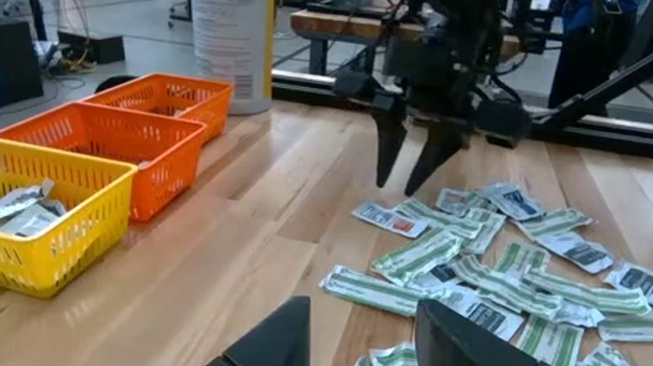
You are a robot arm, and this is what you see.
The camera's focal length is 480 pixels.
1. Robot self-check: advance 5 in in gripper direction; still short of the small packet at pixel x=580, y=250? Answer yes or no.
yes
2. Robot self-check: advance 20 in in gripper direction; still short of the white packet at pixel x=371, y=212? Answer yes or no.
no
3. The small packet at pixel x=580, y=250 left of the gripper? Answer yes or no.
no
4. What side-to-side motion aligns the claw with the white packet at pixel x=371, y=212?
About 33 mm right.
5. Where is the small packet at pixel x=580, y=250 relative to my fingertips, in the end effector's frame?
You'd move 213 mm right, 90 mm down and 292 mm forward.
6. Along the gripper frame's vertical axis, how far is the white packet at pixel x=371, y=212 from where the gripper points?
The gripper should go 69 mm down.
